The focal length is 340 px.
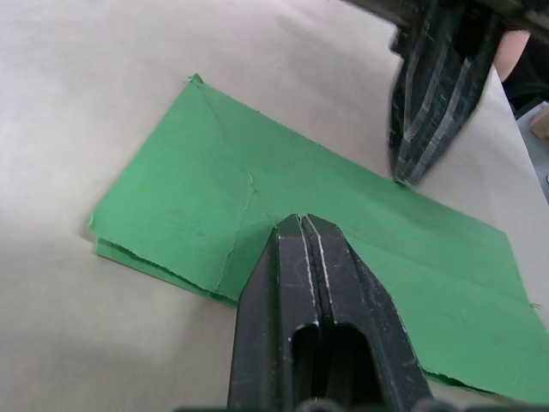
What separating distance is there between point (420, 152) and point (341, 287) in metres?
0.076

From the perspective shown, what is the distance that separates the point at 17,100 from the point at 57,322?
66 millimetres

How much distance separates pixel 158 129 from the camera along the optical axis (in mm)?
108

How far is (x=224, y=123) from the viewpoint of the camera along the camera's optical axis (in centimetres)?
12.0

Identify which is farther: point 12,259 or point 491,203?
point 491,203

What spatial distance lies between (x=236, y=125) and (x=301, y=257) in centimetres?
6.9

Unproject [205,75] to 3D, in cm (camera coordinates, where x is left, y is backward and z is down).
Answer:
(2.7, -13.3, -5.1)

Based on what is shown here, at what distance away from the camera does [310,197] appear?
11.4 centimetres

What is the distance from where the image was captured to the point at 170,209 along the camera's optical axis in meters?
0.092

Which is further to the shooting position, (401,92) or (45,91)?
(401,92)

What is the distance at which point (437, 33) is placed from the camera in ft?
0.391

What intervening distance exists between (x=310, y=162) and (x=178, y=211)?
0.177 ft

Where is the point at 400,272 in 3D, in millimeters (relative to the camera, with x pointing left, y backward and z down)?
(-40, -107, 21)

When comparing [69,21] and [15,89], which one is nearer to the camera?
[15,89]

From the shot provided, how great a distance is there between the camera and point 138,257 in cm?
8.4

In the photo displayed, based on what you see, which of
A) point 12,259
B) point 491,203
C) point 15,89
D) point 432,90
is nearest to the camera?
point 12,259

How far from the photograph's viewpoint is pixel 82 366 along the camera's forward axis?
0.071 m

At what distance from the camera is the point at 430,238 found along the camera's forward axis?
0.124m

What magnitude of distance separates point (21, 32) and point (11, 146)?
0.161 ft

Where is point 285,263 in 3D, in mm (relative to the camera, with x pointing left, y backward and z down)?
(-2, -66, 11)

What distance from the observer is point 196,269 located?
8.5cm

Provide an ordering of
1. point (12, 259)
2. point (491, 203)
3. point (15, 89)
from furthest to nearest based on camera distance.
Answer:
point (491, 203)
point (15, 89)
point (12, 259)
